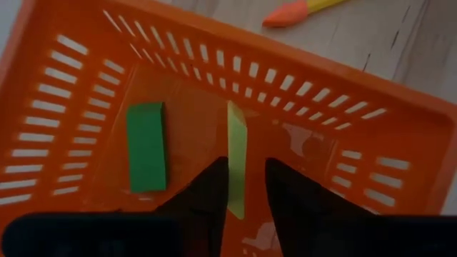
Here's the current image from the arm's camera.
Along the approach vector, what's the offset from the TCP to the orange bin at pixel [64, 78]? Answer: 0.5 cm
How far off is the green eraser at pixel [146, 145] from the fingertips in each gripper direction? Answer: left by 5.5 cm / up by 0.5 cm / forward by 1.7 cm
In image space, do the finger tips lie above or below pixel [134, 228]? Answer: above
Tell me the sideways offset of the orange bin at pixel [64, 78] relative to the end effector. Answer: left by 8.3 cm
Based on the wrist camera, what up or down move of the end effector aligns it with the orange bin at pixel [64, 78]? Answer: up by 4.2 cm
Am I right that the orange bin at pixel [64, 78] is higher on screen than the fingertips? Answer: yes
